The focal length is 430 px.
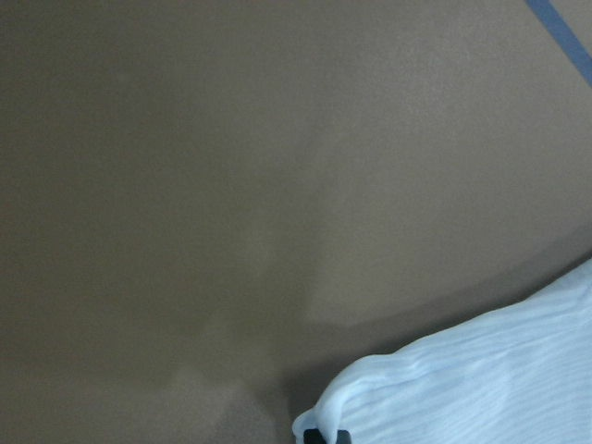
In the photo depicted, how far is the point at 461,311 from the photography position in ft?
0.63

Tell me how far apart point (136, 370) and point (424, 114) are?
0.14 m

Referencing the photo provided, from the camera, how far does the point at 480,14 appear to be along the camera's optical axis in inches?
6.85

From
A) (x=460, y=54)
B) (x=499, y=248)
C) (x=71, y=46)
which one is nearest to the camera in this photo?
(x=71, y=46)

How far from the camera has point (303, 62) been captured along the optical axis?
0.502 feet

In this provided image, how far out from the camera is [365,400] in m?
0.17

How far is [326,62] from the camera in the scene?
0.16 meters

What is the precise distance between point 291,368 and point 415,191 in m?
0.09

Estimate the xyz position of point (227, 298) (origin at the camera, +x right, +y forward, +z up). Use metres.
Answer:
(-0.025, 0.154, -0.026)

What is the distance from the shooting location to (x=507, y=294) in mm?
201

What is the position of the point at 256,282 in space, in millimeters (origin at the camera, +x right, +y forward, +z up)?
(-15, 157, -21)

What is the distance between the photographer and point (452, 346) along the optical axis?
0.18m

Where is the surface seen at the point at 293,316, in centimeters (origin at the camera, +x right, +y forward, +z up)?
(-0.1, 16.4, -3.5)

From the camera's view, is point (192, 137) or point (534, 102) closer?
point (192, 137)

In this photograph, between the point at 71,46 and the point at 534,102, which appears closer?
the point at 71,46

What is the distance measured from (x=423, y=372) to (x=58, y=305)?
135mm

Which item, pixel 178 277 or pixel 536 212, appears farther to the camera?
pixel 536 212

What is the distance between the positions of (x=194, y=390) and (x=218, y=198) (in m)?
0.07

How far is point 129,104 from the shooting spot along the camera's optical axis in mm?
135

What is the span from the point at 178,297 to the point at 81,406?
0.05 meters

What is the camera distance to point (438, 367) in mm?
175

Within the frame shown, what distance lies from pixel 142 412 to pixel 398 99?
0.484ft

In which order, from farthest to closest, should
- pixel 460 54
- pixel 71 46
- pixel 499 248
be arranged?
1. pixel 499 248
2. pixel 460 54
3. pixel 71 46
